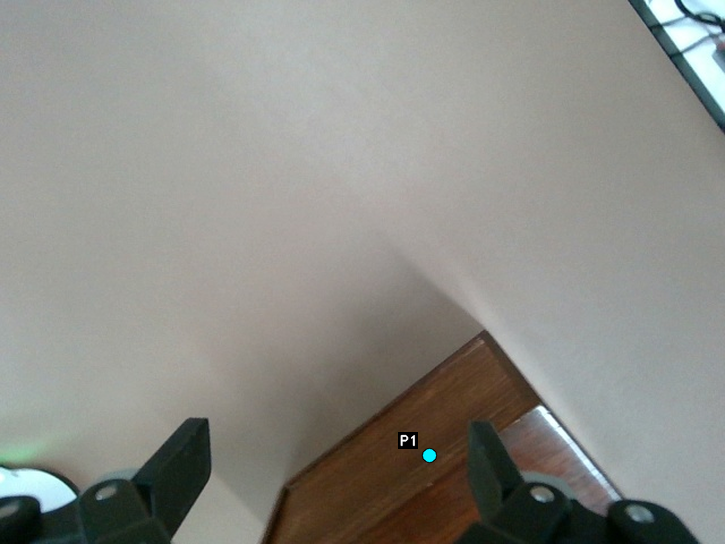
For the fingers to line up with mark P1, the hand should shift 7 cm right.
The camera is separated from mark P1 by 39 cm.
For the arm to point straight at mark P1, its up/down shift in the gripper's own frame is 12 cm down.
